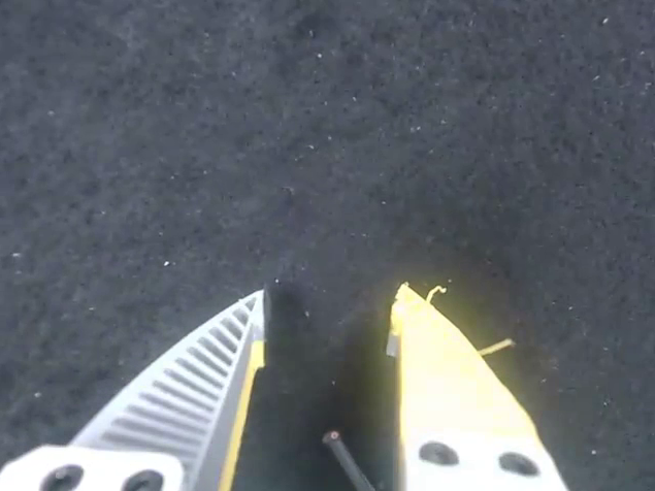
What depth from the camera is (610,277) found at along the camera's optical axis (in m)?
0.164

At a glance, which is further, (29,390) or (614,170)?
(614,170)

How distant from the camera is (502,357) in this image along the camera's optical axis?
0.153m

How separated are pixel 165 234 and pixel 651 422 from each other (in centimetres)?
17.9

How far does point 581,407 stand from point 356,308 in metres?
0.088

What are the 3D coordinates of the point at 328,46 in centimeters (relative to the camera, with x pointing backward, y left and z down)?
(-13.6, 0.0, -5.8)

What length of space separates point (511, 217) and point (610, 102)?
2.13 inches

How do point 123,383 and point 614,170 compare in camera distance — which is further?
point 614,170

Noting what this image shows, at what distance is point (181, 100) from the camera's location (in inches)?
5.01

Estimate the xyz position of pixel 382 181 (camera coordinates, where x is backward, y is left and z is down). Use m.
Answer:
(-0.142, -0.017, -0.019)

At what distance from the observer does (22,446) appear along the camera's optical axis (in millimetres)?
120

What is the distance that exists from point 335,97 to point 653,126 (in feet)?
0.377

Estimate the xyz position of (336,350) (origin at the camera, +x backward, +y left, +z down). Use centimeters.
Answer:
(-14.0, -0.3, 3.1)

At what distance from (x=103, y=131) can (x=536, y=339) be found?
0.146 m

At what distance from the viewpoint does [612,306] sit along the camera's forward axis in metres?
0.164

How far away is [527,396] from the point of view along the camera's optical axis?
15.6cm

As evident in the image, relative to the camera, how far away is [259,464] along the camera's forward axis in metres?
0.132

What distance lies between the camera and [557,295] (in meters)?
0.158

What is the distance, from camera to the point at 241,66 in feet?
0.429

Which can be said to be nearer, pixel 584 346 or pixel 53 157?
pixel 53 157
